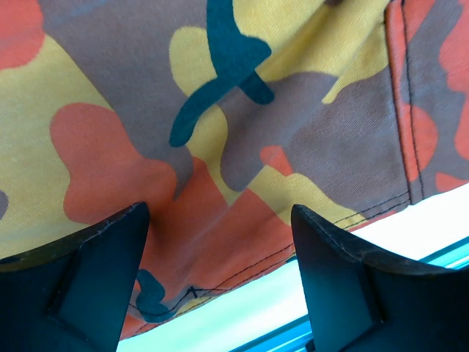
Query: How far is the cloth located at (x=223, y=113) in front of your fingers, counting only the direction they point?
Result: Roughly 21mm.
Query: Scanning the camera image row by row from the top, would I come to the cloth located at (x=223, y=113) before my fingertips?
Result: Yes.
